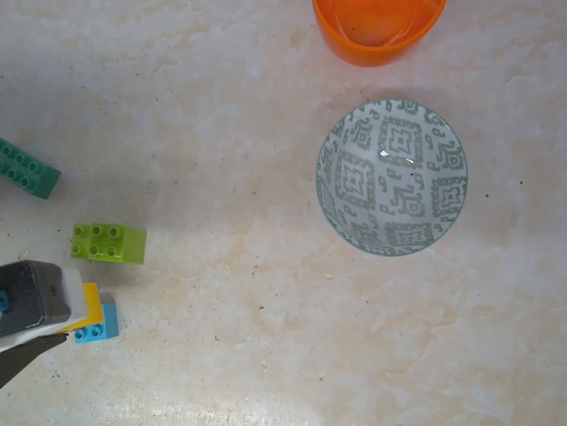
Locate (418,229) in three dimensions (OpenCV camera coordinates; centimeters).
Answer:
(11.1, 1.4, 26.2)

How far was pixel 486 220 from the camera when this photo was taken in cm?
29.1

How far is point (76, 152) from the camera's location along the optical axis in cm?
33.4

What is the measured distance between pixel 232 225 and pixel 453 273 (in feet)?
0.683

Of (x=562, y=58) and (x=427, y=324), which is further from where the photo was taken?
(x=562, y=58)

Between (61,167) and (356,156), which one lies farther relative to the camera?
(61,167)

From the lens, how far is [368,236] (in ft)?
0.886

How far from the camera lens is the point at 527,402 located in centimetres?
26.2

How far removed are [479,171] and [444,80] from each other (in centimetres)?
8.6

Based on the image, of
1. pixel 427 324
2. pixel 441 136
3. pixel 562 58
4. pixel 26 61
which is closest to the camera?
pixel 441 136

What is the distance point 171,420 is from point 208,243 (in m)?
0.161

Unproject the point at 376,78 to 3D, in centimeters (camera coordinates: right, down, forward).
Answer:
(8.8, -11.5, 32.0)

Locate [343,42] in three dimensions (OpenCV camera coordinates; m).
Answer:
(0.047, -0.123, 0.270)

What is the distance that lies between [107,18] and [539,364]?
517mm

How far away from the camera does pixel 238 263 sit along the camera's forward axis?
303 mm

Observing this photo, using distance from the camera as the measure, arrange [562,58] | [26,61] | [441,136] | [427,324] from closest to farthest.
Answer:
[441,136] → [427,324] → [562,58] → [26,61]

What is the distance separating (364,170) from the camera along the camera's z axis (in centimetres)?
29.2

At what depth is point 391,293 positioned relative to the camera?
286 mm

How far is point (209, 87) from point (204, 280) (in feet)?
0.579

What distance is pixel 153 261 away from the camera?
0.310 meters

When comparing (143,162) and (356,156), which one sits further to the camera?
(143,162)

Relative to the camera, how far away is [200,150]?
0.324 m

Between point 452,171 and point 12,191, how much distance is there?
41.8 cm
